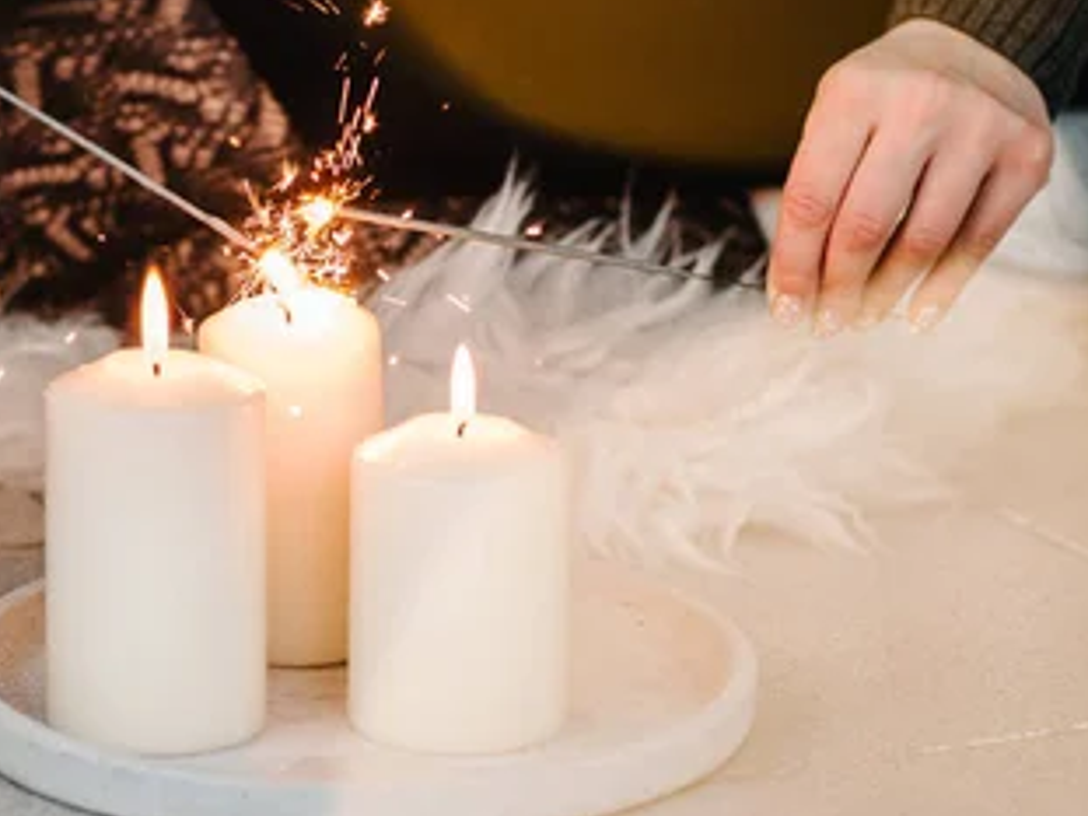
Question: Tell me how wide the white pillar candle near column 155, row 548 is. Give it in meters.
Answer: 0.06 m.

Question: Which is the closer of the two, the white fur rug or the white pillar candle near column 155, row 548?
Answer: The white pillar candle.

